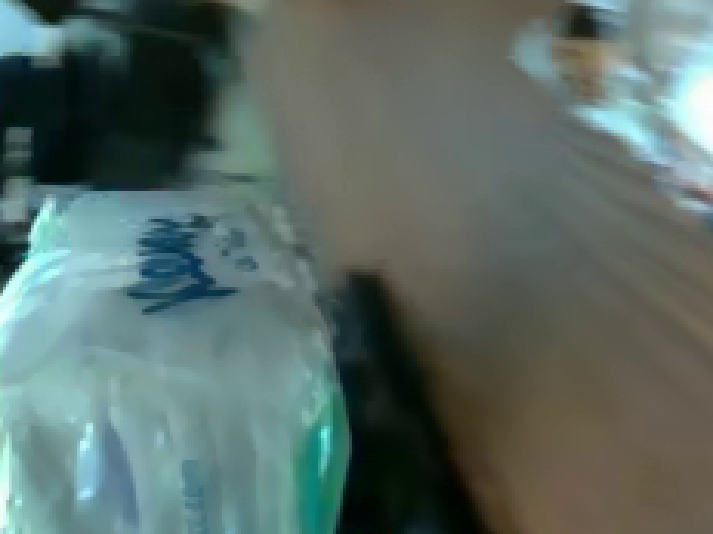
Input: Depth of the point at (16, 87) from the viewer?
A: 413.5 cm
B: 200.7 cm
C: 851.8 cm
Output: A
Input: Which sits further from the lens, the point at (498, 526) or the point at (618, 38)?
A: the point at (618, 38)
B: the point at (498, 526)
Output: B
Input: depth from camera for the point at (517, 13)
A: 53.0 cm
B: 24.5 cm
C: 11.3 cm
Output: A
